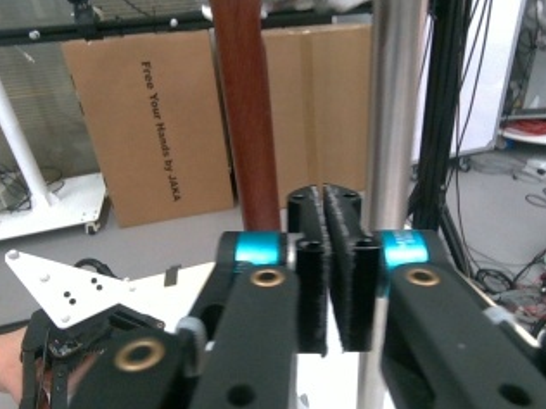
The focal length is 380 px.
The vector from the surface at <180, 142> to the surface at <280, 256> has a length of 6.2 feet.
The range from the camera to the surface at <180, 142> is 6.2 feet.
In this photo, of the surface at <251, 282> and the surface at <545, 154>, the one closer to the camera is the surface at <251, 282>.
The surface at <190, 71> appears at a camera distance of 5.8 feet.
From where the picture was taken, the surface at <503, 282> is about 4.7 feet away.
